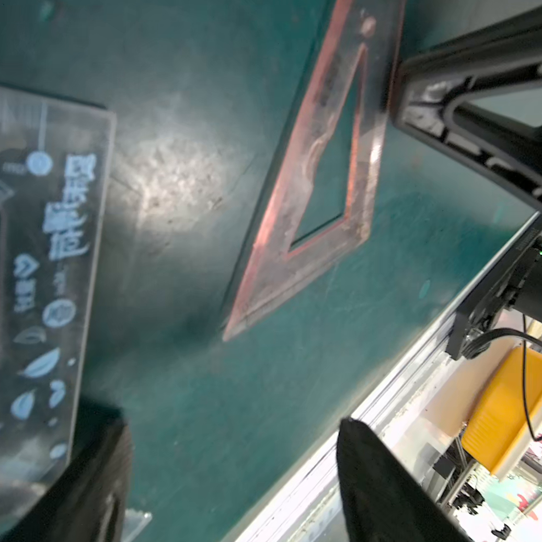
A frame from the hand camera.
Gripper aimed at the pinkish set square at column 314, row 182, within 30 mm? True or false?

False

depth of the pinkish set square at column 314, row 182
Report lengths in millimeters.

103 mm

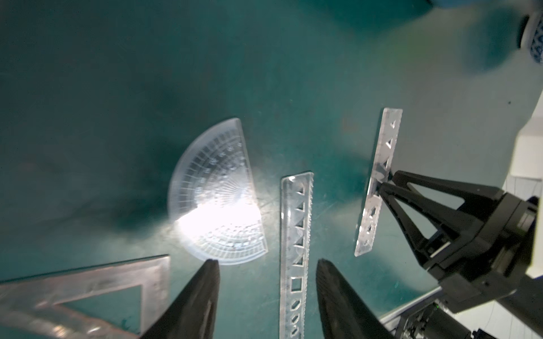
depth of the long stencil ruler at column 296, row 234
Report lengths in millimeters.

169 mm

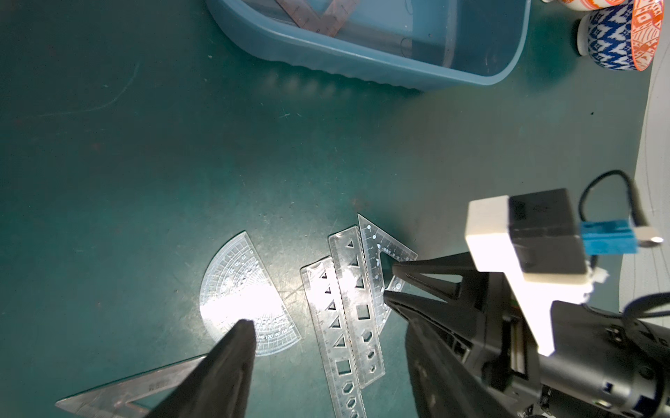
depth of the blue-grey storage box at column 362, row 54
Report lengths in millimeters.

131 mm

